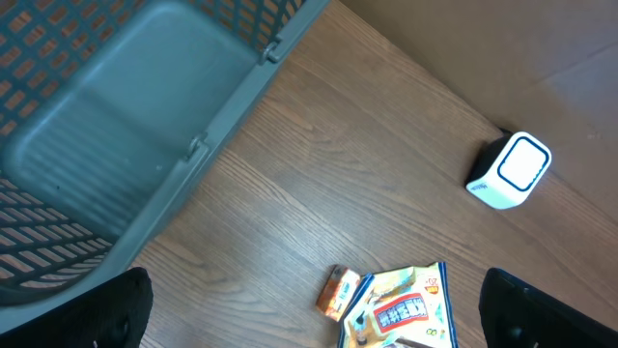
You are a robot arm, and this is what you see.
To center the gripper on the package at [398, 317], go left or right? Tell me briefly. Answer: I'd say right.
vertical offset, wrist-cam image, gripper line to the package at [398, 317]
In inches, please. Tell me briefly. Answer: Roughly 13.2in down.
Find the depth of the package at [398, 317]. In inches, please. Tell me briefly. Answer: It's roughly 18.9in from the lens.
